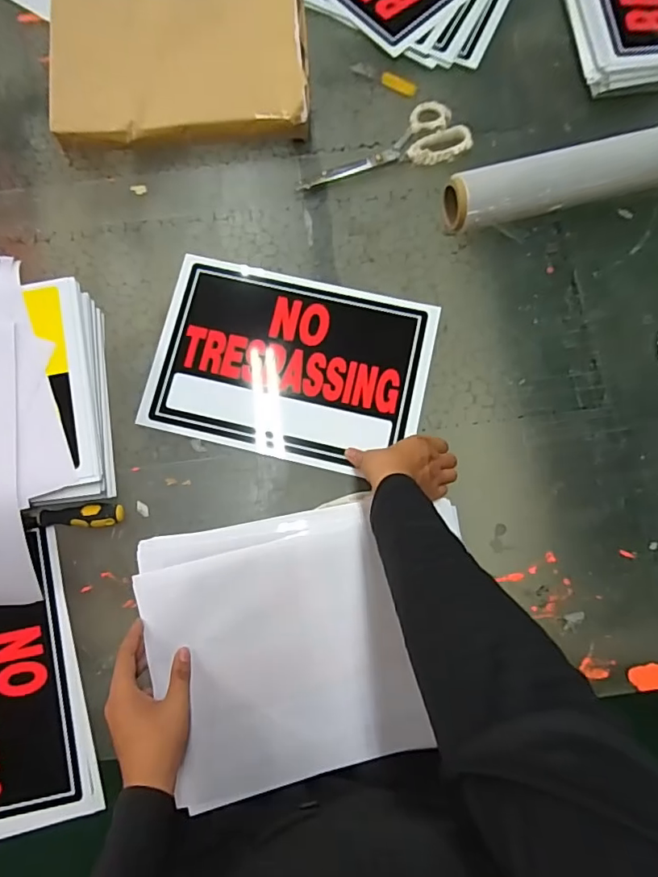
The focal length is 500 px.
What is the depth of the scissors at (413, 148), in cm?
70.6
